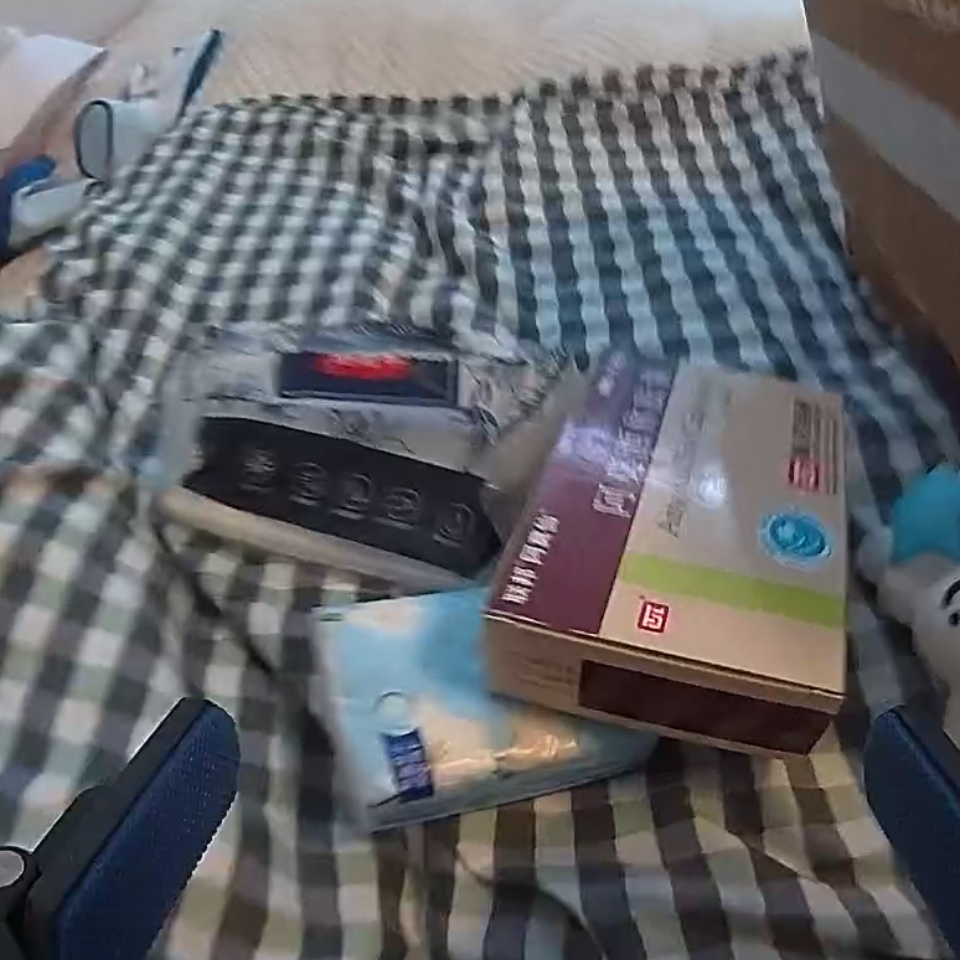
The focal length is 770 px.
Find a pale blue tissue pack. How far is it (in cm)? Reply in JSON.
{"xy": [454, 706], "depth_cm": 15.7}
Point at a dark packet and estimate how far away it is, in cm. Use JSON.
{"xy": [344, 448], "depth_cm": 21.3}
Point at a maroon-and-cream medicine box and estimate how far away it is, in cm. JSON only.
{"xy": [680, 545], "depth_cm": 16.1}
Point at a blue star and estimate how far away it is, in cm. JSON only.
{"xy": [938, 517], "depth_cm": 16.7}
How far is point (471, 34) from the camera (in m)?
0.447
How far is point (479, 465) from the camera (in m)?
0.202
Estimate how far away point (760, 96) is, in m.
0.374
